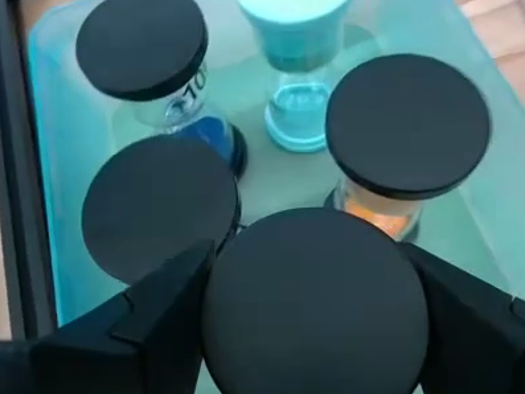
Edge to edge, the black top cap at x=409, y=115 spans 45 mm.
